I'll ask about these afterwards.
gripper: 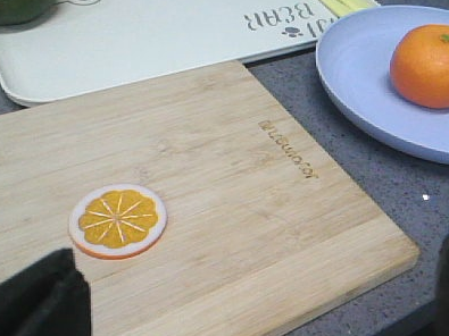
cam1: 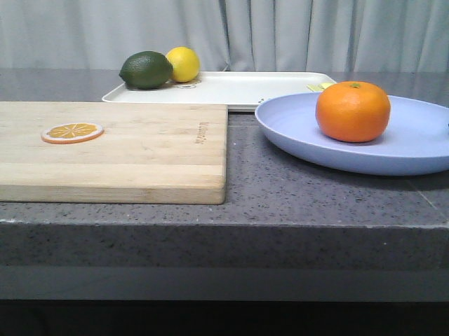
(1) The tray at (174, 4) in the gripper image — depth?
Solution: It's about 57.5 cm away.
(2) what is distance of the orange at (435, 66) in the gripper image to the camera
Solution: Looks like 44.0 cm.
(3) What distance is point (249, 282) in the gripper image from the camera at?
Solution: 32.1 cm from the camera.
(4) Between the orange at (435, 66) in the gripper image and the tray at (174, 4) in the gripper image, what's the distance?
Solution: About 27.2 cm apart.
